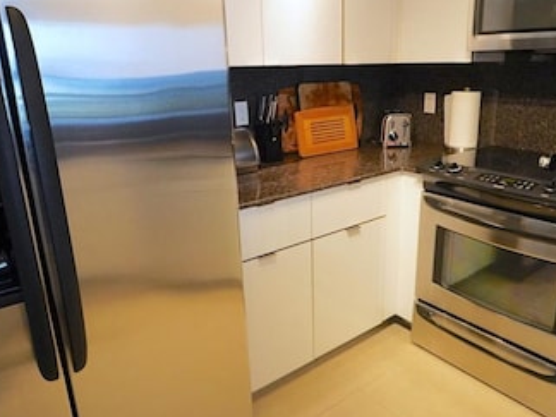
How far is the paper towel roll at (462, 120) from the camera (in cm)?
233.4
